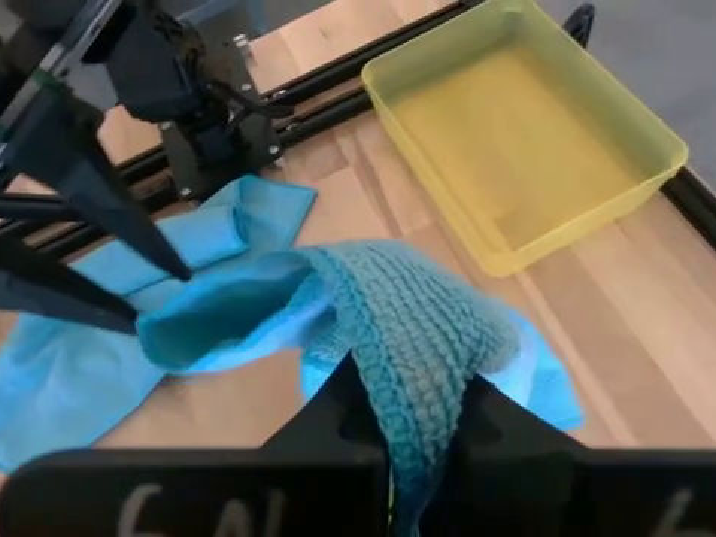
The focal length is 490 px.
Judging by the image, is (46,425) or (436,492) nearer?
(436,492)

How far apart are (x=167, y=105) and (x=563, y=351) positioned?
40.4 cm

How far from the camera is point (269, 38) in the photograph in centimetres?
63.4

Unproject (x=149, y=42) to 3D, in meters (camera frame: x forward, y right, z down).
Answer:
(0.386, -0.169, -0.183)

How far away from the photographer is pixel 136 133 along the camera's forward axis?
60.3 cm

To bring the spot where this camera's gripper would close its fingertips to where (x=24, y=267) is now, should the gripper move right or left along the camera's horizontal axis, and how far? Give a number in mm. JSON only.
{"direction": "left", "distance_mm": 133}

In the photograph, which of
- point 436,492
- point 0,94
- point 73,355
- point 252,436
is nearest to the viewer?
point 436,492

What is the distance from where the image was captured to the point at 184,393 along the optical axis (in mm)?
459

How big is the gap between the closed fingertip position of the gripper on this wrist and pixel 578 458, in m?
0.071

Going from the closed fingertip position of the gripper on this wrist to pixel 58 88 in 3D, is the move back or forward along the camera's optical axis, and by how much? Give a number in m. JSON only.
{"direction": "forward", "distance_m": 0.053}

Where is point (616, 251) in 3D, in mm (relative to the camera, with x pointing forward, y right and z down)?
(436, 231, -15)

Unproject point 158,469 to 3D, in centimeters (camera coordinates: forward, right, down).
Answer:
(3.3, -1.4, 1.4)

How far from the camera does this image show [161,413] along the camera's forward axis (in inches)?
17.91

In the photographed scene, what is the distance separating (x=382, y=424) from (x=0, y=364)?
0.550 meters

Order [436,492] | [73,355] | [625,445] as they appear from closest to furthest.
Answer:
[436,492] → [625,445] → [73,355]

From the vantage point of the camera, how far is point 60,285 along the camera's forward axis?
181mm

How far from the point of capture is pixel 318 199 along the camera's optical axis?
1.707 ft

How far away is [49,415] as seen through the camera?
1.526ft

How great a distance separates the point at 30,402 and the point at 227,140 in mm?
331

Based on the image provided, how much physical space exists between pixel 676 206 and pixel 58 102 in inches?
19.00

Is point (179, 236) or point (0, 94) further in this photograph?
point (179, 236)

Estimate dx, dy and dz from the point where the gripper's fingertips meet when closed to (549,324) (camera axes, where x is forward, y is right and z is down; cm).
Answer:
(31.2, 15.7, 3.0)

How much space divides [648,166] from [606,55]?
1386mm

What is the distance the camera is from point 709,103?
56.55 inches

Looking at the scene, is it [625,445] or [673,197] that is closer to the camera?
[625,445]

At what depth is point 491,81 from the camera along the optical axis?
1.764ft

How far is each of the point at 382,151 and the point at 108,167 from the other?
382mm
